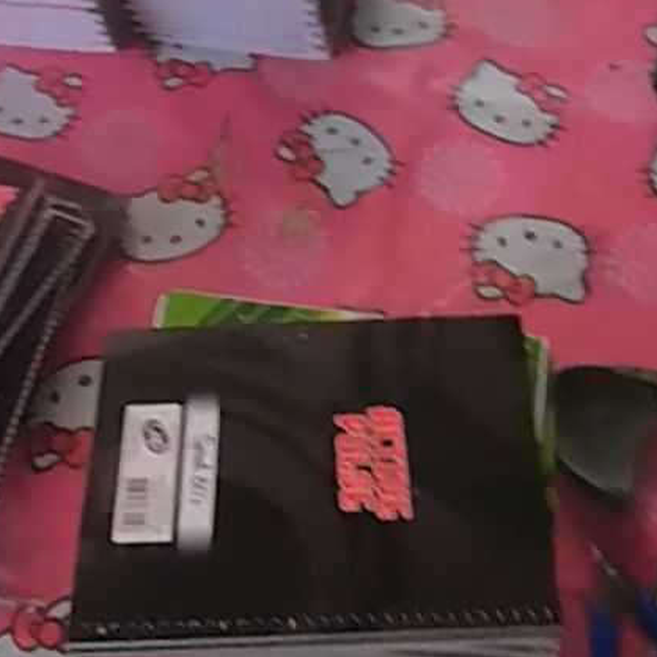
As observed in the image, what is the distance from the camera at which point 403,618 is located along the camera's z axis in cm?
35.8

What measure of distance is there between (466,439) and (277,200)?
30.7cm

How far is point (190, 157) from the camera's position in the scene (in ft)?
2.223

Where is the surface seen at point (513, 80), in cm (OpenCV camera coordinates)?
(14.1, -18.9, 69.1)

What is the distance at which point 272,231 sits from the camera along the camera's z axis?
2.087ft

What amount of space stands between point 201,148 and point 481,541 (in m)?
0.414

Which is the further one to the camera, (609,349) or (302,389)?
(609,349)

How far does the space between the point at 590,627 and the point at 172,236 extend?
1.234 feet

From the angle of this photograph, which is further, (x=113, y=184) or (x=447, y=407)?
(x=113, y=184)

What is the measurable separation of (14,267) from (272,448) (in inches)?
9.50

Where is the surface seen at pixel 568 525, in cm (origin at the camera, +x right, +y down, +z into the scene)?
(14.0, 11.5, 51.8)

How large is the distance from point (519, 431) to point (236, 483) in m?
0.126

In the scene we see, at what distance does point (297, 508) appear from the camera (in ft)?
1.265

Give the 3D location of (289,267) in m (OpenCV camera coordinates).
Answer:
(-0.026, -0.041, 0.619)

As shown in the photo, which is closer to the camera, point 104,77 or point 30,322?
point 30,322

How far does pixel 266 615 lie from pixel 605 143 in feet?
1.479

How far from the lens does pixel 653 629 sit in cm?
48.9

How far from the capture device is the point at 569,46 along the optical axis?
70.6cm

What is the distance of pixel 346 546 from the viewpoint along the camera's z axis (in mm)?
374

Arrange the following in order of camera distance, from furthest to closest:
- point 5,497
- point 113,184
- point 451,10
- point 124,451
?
point 451,10, point 113,184, point 5,497, point 124,451

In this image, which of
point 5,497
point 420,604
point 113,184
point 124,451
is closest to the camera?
point 420,604

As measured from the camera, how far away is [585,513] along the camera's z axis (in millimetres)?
522

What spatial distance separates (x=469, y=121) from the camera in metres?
0.677
